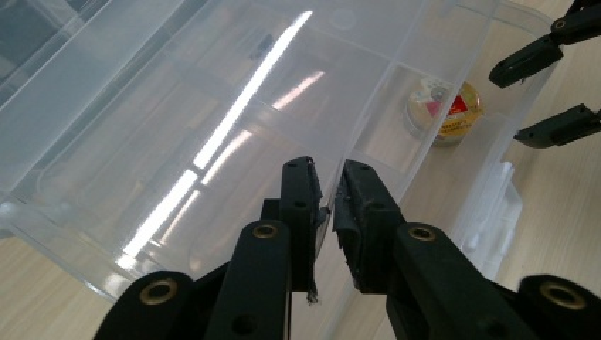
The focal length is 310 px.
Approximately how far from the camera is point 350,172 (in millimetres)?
106

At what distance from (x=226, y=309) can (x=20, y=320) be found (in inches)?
13.18

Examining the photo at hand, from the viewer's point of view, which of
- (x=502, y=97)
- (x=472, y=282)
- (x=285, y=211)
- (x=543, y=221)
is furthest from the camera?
(x=502, y=97)

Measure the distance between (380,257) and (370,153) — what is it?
232 millimetres

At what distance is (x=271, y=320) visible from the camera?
1.96 inches

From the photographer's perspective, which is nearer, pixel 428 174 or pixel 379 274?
pixel 379 274

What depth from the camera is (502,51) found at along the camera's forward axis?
346 millimetres

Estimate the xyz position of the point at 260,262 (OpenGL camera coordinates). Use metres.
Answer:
(-0.008, -0.019, -0.063)

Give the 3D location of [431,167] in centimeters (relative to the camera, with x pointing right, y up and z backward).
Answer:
(13.1, 0.1, -30.2)

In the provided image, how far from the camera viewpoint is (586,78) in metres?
0.34

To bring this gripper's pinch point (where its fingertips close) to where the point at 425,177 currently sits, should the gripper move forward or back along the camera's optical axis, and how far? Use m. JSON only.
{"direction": "forward", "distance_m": 0.186}

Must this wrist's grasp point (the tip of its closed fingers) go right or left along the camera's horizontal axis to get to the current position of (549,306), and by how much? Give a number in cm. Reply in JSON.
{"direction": "right", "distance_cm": 3.5}

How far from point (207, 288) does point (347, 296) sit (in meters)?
0.19

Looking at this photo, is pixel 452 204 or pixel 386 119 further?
pixel 386 119

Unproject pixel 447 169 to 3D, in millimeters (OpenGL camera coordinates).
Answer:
(146, 0, -301)

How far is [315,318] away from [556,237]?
0.22 meters

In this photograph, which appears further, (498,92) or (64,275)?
(498,92)

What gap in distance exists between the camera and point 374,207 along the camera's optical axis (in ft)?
0.27

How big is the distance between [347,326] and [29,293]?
286mm

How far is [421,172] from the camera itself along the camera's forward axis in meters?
0.30

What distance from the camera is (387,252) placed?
0.264ft

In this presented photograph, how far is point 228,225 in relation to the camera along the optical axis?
26.1 centimetres

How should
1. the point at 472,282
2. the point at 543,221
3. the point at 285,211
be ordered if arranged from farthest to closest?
the point at 543,221, the point at 285,211, the point at 472,282

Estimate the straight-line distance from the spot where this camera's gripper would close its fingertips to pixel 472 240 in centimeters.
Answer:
11.9

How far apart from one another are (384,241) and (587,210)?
312mm

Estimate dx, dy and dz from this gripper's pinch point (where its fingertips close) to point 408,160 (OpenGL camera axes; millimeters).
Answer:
(97, 15, -188)

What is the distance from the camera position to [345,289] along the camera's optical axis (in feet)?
0.81
